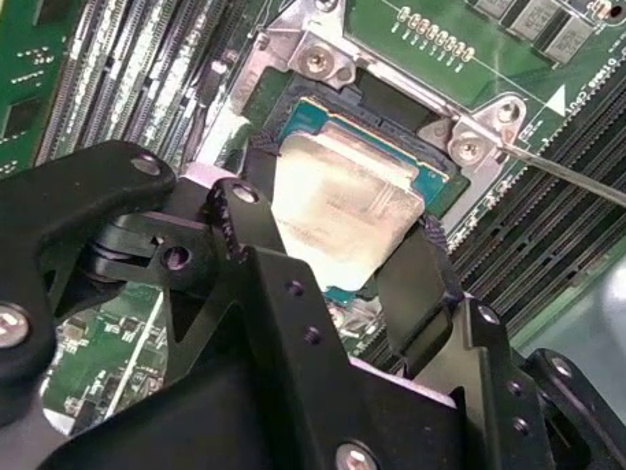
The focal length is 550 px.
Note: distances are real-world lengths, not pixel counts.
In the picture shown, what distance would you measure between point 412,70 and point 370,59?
0.53 inches

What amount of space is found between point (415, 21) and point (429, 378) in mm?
83

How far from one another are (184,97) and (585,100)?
0.105 meters

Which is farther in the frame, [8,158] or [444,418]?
[8,158]

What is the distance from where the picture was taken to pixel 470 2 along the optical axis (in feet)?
0.415

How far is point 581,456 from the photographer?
98mm

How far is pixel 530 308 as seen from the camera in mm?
180

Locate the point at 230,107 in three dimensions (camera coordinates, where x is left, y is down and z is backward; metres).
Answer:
(0.022, -0.034, -0.143)

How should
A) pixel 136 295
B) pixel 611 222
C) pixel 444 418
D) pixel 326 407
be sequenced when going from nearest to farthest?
pixel 326 407 < pixel 444 418 < pixel 611 222 < pixel 136 295

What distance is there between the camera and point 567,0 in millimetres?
128

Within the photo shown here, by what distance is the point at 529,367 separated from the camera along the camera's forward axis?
114mm

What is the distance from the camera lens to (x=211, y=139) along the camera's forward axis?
0.148 metres

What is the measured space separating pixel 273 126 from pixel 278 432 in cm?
9.2

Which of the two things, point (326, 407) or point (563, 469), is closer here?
point (326, 407)

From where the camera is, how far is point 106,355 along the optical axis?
0.199 metres

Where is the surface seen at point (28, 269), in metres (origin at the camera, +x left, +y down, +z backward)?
(0.036, 0.004, -0.068)

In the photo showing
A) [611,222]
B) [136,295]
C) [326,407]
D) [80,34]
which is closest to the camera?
[326,407]

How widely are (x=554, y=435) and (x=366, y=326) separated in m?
0.085

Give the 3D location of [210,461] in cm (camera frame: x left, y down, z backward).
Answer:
(1.2, 2.6, -6.2)

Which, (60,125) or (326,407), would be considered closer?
(326,407)

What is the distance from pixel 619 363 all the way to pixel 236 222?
0.125m

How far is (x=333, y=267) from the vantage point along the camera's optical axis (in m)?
0.157

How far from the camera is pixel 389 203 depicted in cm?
14.4
